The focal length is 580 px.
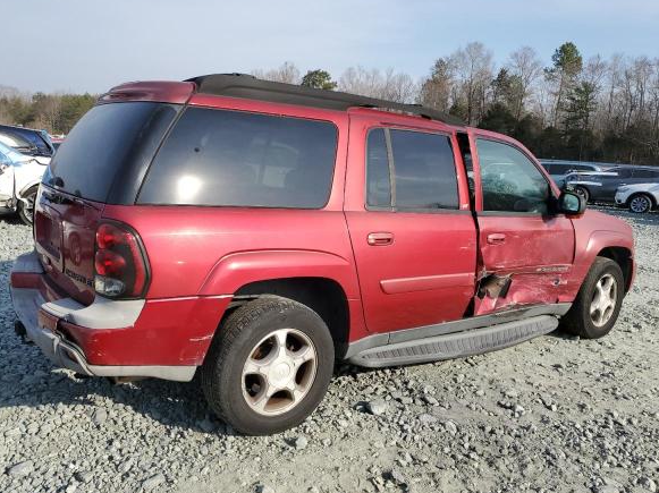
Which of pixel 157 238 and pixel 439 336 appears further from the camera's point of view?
pixel 439 336

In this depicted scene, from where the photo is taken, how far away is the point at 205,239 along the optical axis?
2.80 meters

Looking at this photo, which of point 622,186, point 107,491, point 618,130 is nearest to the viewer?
point 107,491

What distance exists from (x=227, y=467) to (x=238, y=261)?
1030mm

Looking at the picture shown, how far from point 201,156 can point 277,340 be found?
1056 mm

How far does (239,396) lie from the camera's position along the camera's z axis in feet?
9.84

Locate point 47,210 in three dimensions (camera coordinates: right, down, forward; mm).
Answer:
(-1661, -213, 3381)

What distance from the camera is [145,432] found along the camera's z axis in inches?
123

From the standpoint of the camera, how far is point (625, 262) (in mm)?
5592

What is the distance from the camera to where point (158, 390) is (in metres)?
3.64

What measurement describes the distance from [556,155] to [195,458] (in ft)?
180

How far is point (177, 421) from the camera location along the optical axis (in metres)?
3.27

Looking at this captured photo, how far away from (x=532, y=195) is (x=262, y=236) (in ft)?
8.36

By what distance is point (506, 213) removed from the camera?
4273mm

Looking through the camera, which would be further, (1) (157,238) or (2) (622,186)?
(2) (622,186)

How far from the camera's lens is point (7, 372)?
12.3 feet

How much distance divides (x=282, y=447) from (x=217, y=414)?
0.40 m

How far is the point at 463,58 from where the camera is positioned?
68052mm

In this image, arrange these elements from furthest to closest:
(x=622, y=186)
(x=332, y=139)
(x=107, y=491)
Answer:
(x=622, y=186), (x=332, y=139), (x=107, y=491)

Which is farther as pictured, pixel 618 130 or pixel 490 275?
pixel 618 130

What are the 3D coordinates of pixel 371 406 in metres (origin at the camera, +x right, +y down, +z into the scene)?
(0.26, 0.98, 3.53)

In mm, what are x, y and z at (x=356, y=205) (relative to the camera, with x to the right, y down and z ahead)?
(160, -240, 3405)

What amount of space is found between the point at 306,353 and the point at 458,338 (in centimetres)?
130
